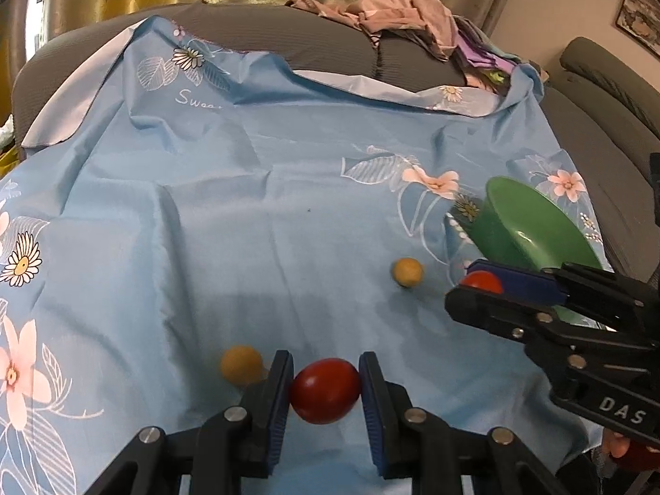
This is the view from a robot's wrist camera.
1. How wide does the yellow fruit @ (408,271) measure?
Something like 0.027 m.
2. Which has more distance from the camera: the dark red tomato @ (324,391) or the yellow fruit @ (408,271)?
The yellow fruit lies farther out.
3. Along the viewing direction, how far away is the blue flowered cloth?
0.243 m.
